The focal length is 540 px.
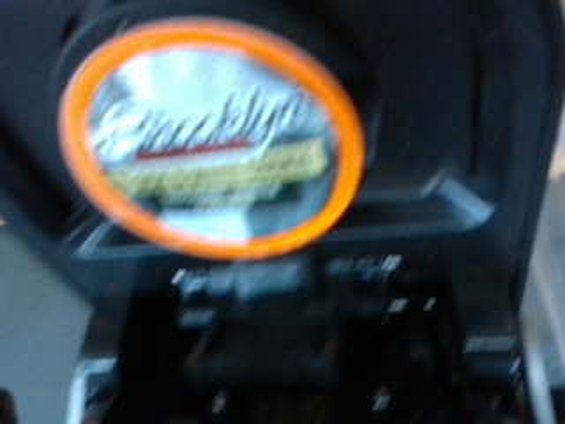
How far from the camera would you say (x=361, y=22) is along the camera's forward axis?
8.9 cm

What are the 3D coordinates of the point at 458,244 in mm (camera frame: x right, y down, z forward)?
(38, 8, 124)

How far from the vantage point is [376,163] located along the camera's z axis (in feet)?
0.377

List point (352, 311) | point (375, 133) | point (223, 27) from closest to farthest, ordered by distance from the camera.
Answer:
point (223, 27)
point (375, 133)
point (352, 311)

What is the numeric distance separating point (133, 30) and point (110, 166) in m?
0.025

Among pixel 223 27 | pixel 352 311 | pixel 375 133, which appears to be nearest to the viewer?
pixel 223 27

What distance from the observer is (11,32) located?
0.094m

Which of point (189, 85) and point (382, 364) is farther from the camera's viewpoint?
point (382, 364)

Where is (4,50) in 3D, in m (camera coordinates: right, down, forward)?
(-0.051, -0.029, 0.097)

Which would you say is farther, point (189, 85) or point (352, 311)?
point (352, 311)

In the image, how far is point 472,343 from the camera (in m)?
0.124

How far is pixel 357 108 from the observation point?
9.3cm

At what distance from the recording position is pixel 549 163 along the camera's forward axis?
101 millimetres

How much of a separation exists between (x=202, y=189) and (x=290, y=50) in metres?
0.031

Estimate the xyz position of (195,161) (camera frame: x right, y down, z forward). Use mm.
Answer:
(-17, -8, 92)

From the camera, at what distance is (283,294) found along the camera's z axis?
0.132 m

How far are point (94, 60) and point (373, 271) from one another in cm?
8.1

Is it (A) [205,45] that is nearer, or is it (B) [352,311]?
(A) [205,45]

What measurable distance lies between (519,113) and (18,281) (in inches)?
21.57

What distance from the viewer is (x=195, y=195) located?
98 mm

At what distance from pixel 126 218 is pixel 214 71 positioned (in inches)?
1.52

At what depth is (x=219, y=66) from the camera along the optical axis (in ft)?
0.264

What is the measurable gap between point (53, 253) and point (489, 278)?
0.347 ft
